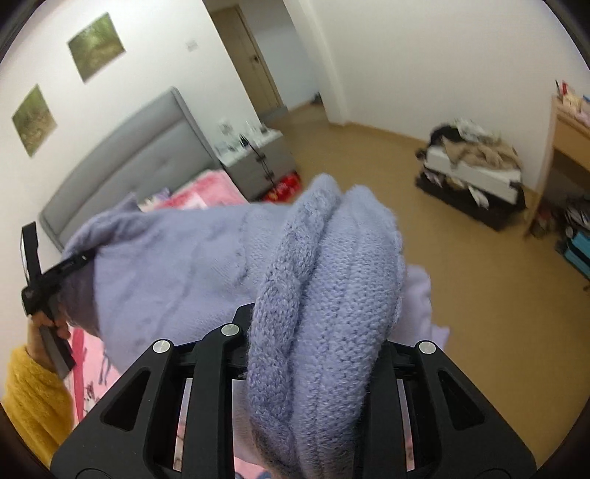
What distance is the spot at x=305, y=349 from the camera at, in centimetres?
6.6 cm
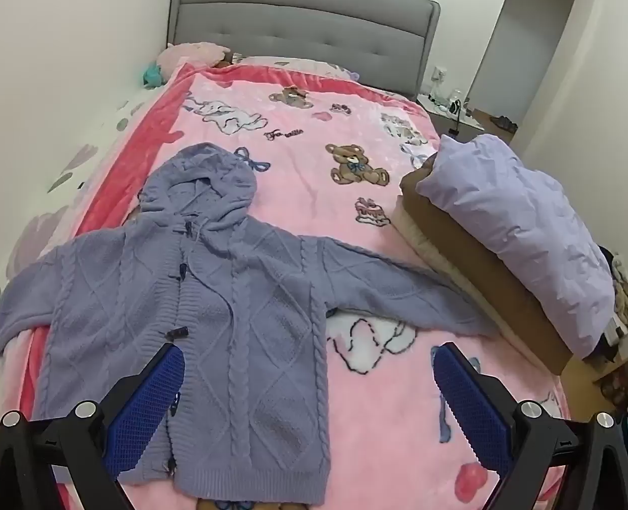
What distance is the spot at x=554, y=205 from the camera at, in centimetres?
49.7 cm
